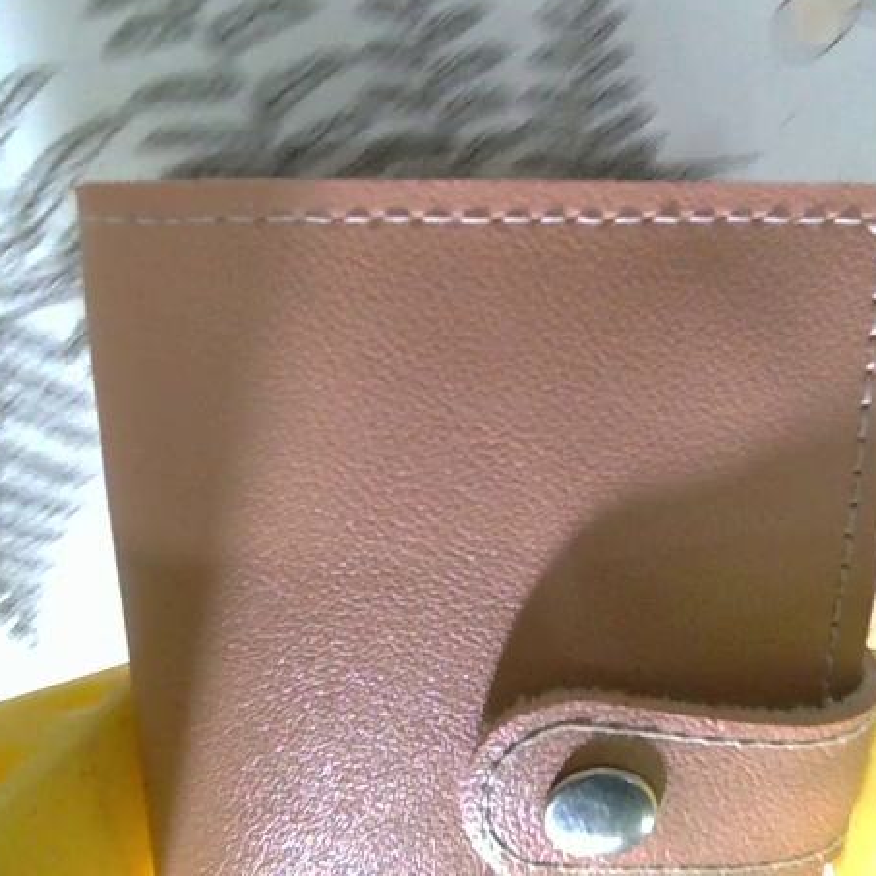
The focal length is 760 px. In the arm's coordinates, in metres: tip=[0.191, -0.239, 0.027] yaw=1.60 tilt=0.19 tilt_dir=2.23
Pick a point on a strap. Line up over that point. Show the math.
Strap: pixel (702, 749)
Spot straight below the gripper: (490, 688)
Offset right in the image ~ 0.016 m
Offset up in the image ~ 0.011 m (measured in the arm's xy plane; from this camera angle, the point appears below the landing spot)
Image right, in the arm's axes = (cos(yaw), sin(yaw)) = (cos(1.60), sin(1.60)) = (-0.029, 1.000)
Image up, in the arm's axes = (-sin(yaw), cos(yaw)) = (-1.000, -0.029)
Move = offset right * image right + offset up * image up = 0.016 * (-0.029, 1.000) + 0.011 * (-1.000, -0.029) = (-0.011, 0.016) m
Goal = tip + move = (0.191, -0.239) + (-0.011, 0.016) = (0.180, -0.223) m
Distance to move = sqrt((-0.011)**2 + 0.016**2) = 0.019 m
Lined up before the move (within 0.02 m)? 0.019 < 0.02, so yes
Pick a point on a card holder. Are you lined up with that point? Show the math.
Card holder: pixel (490, 492)
Spot straight below the gripper: (490, 688)
Offset right in the image ~ -0.002 m
Offset up in the image ~ 0.035 m
Image right, in the arm's axes = (cos(yaw), sin(yaw)) = (cos(1.60), sin(1.60)) = (-0.029, 1.000)
Image up, in the arm's axes = (-sin(yaw), cos(yaw)) = (-1.000, -0.029)
Move = offset right * image right + offset up * image up = -0.002 * (-0.029, 1.000) + 0.035 * (-1.000, -0.029) = (-0.035, -0.003) m
Goal = tip + move = (0.191, -0.239) + (-0.035, -0.003) = (0.156, -0.242) m
Distance to move = sqrt((-0.035)**2 + (-0.003)**2) = 0.035 m
Lined up (within 0.02 m)? 0.035 >= 0.02, so no
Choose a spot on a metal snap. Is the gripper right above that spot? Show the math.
Metal snap: pixel (604, 811)
Spot straight below the gripper: (490, 688)
Offset right in the image ~ 0.007 m
Offset up in the image ~ 0.005 m (measured in the arm's xy plane; from this camera angle, the point appears below the landing spot)
Image right, in the arm's axes = (cos(yaw), sin(yaw)) = (cos(1.60), sin(1.60)) = (-0.029, 1.000)
Image up, in the arm's axes = (-sin(yaw), cos(yaw)) = (-1.000, -0.029)
Move = offset right * image right + offset up * image up = 0.007 * (-0.029, 1.000) + 0.005 * (-1.000, -0.029) = (-0.005, 0.007) m
Goal = tip + move = (0.191, -0.239) + (-0.005, 0.007) = (0.186, -0.232) m
Distance to move = sqrt((-0.005)**2 + 0.007**2) = 0.009 m
Lined up (within 0.02 m)? 0.009 < 0.02, so yes
